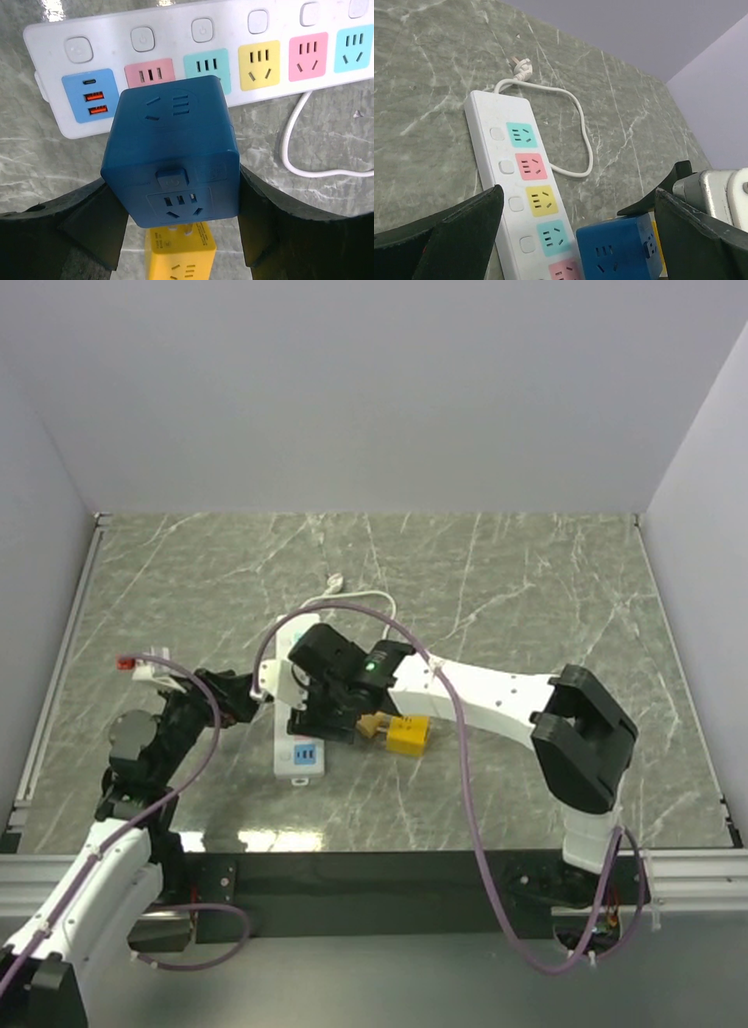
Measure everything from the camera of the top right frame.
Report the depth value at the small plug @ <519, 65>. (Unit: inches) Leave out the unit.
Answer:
15.9
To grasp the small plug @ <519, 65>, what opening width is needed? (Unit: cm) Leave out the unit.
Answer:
2.9
